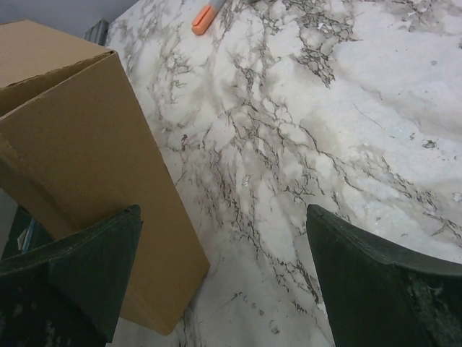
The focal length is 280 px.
The cardboard at (81, 159) would fall on which page of a book spread, right or left, if the image is printed as-is?
Answer: Left
Suppose the arm on whichever side of the frame is closer handles the cardboard at (81, 159). Is that the right-side arm?
Answer: No
